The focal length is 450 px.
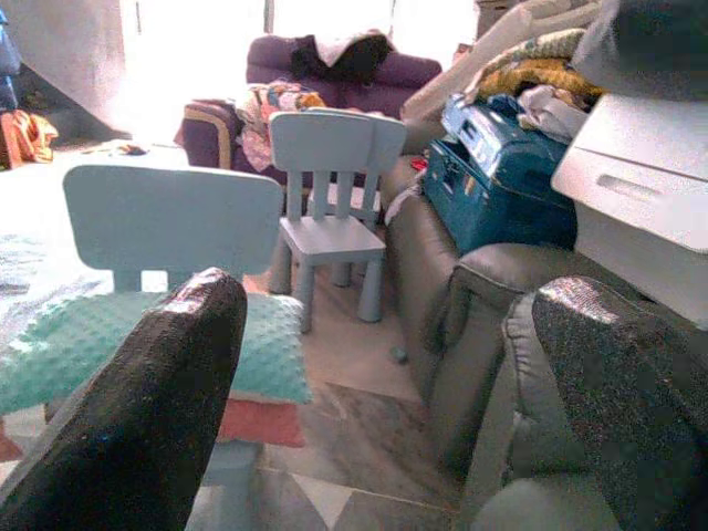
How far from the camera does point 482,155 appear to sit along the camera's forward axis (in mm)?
1051

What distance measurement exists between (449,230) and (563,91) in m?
0.424

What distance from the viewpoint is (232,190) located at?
856 millimetres

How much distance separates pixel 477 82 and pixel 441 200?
14.17 inches

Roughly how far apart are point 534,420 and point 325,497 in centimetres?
62.8

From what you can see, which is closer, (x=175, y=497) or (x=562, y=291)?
(x=175, y=497)

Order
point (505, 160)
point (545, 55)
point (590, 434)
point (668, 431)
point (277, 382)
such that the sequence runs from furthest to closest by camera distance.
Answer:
point (545, 55)
point (505, 160)
point (277, 382)
point (590, 434)
point (668, 431)

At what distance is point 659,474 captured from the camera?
0.067 metres

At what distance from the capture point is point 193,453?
0.242 ft

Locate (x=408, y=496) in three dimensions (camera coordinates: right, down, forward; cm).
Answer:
(12.8, 55.9, 104.1)

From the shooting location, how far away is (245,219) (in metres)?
0.873

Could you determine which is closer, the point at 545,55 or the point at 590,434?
the point at 590,434

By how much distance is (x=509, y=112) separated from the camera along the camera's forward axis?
1.192 metres

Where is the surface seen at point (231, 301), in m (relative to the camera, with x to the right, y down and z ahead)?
(-0.025, 0.009, 0.092)

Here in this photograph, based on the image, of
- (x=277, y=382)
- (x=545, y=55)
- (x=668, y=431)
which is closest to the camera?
(x=668, y=431)

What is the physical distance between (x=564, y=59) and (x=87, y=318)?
120.8cm

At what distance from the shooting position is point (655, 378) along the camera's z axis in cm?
6.5

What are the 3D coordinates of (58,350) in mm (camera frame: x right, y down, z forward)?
(-434, 137, 655)

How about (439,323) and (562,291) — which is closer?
(562,291)

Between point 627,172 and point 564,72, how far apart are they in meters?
0.471

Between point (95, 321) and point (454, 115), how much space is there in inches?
43.80

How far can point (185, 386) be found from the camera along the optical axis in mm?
70

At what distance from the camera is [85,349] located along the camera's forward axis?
25.90 inches
